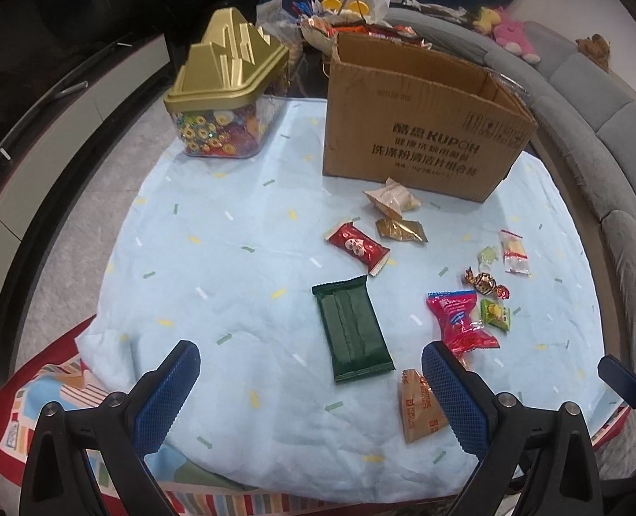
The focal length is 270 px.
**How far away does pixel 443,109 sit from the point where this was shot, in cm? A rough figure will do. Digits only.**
22

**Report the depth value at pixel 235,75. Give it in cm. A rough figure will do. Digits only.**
25

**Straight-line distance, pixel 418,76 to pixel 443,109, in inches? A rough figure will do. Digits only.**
6

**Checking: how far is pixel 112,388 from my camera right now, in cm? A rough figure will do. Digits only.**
17

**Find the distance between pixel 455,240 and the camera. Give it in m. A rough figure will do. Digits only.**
0.29

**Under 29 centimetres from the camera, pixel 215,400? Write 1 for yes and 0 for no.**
1

